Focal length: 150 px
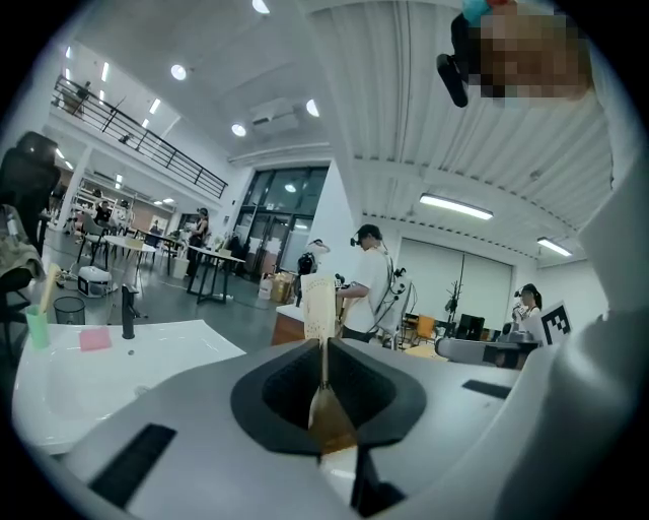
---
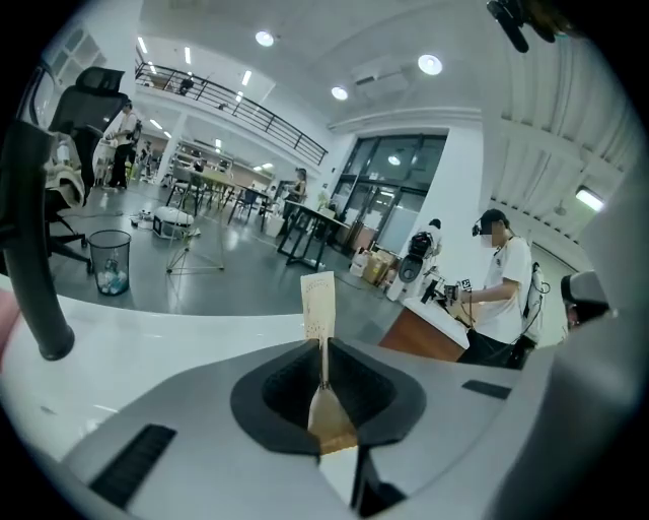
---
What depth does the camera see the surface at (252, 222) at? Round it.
About 3.6 m.
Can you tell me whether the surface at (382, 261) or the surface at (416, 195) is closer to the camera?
The surface at (382, 261).
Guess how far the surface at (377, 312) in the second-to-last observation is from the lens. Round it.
About 1.1 m.
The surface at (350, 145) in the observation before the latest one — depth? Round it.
About 1.8 m.
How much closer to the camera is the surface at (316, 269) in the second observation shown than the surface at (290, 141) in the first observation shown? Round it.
2.6 m.
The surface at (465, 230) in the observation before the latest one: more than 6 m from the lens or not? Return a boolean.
False
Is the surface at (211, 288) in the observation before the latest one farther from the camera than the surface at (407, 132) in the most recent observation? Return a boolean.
False
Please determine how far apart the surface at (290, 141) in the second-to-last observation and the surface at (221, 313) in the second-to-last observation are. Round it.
About 6.0 m.
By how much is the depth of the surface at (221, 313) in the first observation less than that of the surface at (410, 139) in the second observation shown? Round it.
2.0 m.
